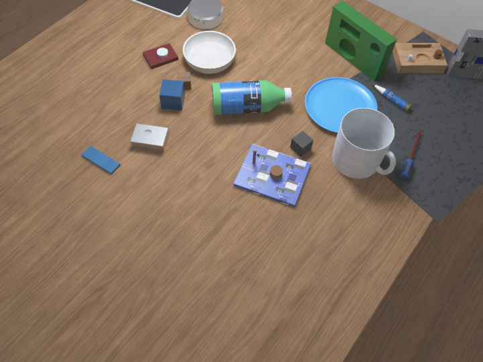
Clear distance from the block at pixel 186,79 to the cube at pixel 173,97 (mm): 11
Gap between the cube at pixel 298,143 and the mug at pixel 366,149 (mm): 42
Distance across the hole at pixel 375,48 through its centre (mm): 26
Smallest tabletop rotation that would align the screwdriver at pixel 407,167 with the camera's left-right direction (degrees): 65
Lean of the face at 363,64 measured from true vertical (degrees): 0
